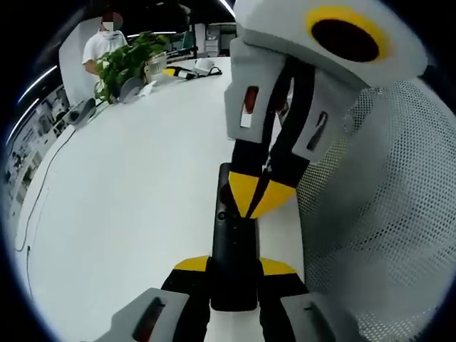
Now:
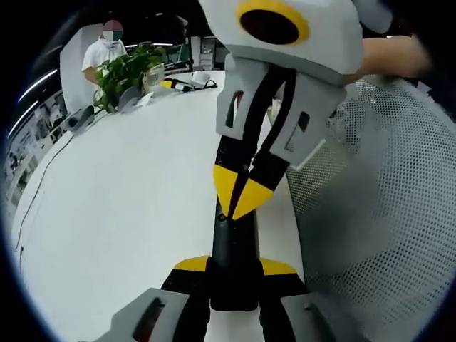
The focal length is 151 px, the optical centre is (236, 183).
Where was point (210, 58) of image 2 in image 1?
[215, 45]
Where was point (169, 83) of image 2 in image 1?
[172, 70]
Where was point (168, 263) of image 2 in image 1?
[169, 262]
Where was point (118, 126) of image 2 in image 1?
[120, 117]
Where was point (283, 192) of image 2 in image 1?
hidden
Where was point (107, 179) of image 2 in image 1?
[109, 174]
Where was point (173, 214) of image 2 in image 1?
[174, 210]
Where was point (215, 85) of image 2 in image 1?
[220, 72]
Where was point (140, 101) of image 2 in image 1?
[142, 90]
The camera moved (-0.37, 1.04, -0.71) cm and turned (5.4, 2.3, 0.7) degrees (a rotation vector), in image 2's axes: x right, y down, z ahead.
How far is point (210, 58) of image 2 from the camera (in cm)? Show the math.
In image 1: (215, 45)
Lens distortion: too large to triangulate
Depth ≈ 402.3 cm
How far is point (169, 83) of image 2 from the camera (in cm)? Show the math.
In image 1: (172, 70)
Lens distortion: too large to triangulate
Depth ≈ 43.2 cm
